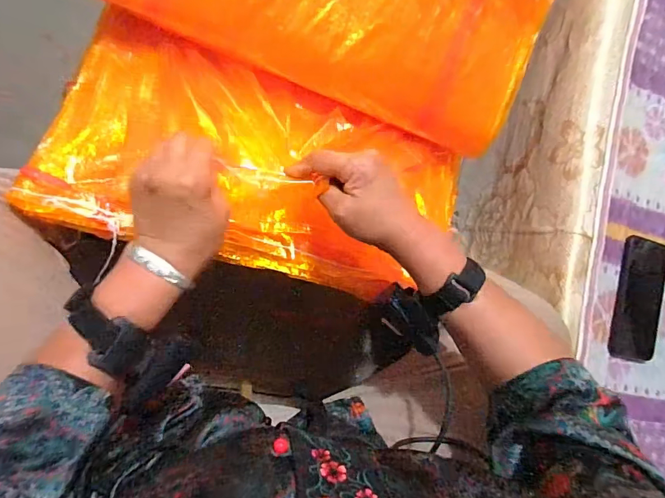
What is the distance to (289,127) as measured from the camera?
0.46m

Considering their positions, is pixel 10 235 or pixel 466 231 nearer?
pixel 10 235

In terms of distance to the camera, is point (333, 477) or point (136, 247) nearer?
point (333, 477)

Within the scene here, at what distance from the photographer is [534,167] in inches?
24.83

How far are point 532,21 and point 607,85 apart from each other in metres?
0.17

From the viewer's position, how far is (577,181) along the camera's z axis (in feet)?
1.88

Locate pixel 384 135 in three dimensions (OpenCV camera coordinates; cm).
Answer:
(6.2, -13.6, 49.7)

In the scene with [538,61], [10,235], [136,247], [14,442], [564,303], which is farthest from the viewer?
[538,61]

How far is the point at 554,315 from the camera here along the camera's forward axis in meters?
0.54

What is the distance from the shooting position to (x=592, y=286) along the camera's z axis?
21.86 inches

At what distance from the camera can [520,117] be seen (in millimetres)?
668

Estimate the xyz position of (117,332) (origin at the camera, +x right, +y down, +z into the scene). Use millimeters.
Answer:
(-152, 59, 291)

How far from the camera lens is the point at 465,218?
0.76 meters

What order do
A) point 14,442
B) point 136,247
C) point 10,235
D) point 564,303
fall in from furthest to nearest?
point 564,303, point 10,235, point 136,247, point 14,442

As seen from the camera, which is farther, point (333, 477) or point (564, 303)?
point (564, 303)

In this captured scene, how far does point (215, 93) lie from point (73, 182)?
6.44 inches

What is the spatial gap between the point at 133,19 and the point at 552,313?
1.987ft

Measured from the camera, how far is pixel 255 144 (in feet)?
1.34

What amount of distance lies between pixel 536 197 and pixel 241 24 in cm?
46.4

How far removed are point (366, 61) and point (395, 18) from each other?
0.05 metres

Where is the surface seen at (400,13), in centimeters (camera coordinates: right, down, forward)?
(7.1, -24.6, 43.6)

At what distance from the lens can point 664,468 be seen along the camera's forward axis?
0.57 metres

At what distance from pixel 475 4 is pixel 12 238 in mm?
512
